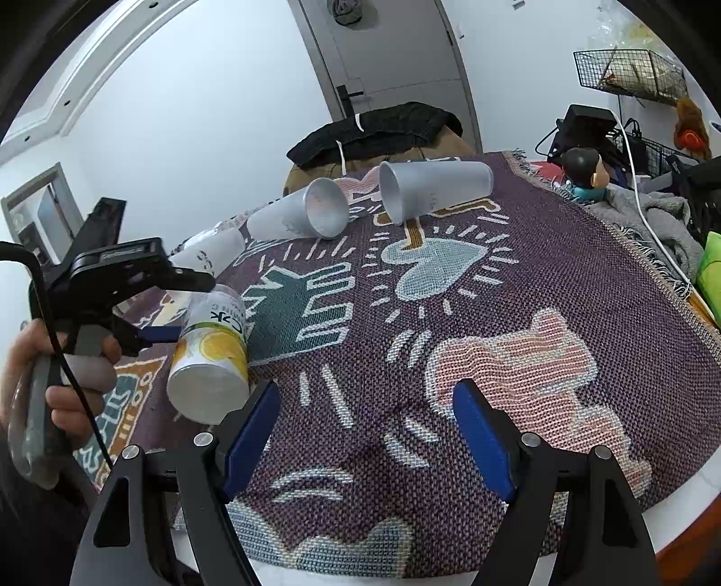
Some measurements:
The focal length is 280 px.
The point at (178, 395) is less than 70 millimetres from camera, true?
no
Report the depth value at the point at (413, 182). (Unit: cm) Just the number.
30.1
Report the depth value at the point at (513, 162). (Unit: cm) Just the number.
42.1
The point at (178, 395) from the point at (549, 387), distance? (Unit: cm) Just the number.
24.3
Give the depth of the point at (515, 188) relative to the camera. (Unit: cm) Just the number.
35.5
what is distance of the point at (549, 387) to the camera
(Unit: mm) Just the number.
134
